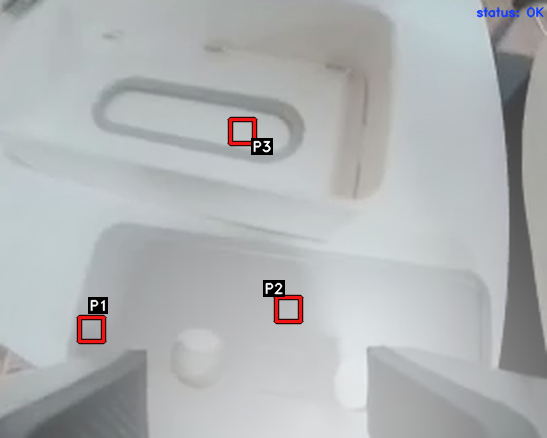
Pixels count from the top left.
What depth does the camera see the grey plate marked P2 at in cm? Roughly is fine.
The camera is 16 cm from the grey plate marked P2.
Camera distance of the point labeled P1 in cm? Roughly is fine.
The camera is 15 cm from the point labeled P1.
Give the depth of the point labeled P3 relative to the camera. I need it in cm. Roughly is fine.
Estimated at 19 cm.
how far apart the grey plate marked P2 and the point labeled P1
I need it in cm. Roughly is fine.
Just about 11 cm.
